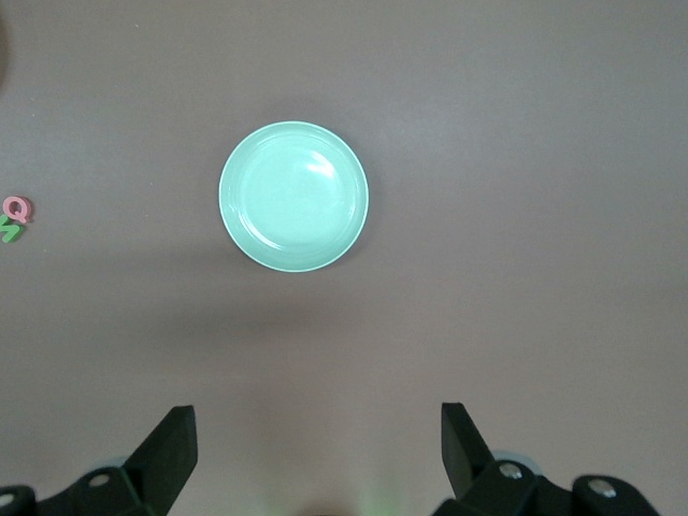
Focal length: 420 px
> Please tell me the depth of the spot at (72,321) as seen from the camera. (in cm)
60.4 centimetres
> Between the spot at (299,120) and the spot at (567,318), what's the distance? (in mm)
474 millimetres
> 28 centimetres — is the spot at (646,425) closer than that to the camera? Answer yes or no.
no
